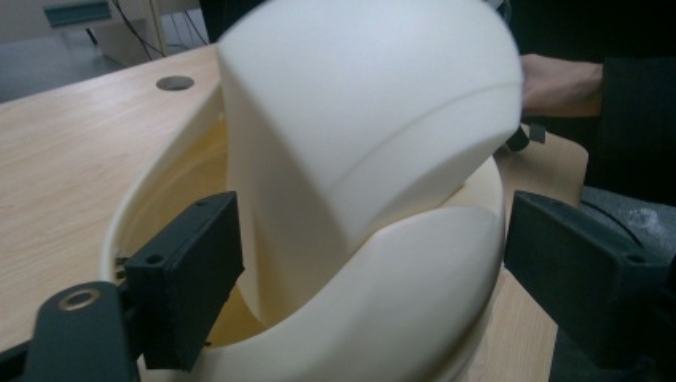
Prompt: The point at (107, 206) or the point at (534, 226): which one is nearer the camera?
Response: point at (534, 226)

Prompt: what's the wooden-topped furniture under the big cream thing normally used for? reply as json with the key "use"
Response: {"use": "working at and putting things on"}

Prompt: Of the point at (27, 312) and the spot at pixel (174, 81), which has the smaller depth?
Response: point at (27, 312)

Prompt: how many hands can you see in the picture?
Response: there's one hand in view.

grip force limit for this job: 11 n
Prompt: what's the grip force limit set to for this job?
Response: it's set to 11 n

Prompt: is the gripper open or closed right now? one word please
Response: open

